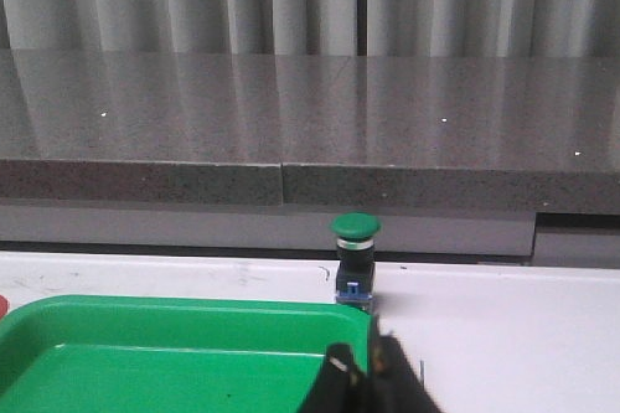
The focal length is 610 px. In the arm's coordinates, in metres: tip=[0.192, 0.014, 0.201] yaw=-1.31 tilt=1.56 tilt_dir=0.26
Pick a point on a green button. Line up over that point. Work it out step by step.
Green button: pixel (352, 226)
Going straight down, the gripper lands: below the image
Offset right in the image ≈ -0.012 m
Offset up in the image ≈ 0.329 m
Image right, in the arm's axes = (cos(yaw), sin(yaw)) = (cos(-1.31), sin(-1.31)) = (0.258, -0.966)
Image up, in the arm's axes = (-sin(yaw), cos(yaw)) = (0.966, 0.258)
Move = offset right × image right + offset up × image up = -0.012 × (0.258, -0.966) + 0.329 × (0.966, 0.258) = (0.315, 0.096) m
Goal = tip + move = (0.192, 0.014) + (0.315, 0.096) = (0.507, 0.110) m
Distance to move = √(0.315² + 0.096²) = 0.329 m
Already lined up (within 0.02 m)? 0.329 ≥ 0.02, so no
